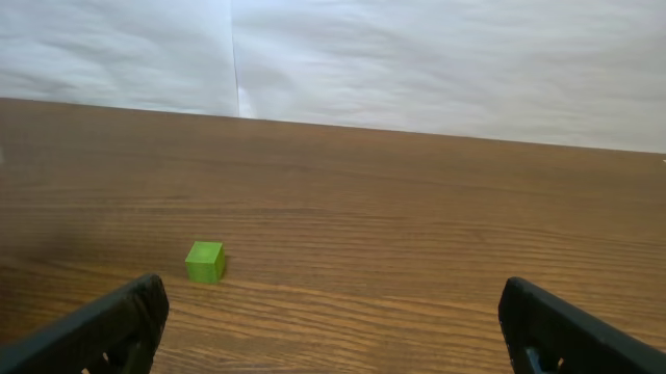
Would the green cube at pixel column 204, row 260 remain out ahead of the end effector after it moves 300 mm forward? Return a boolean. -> False
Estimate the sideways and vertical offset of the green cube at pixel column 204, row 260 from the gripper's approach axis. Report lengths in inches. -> Left: 4.6 in, down: 5.0 in.
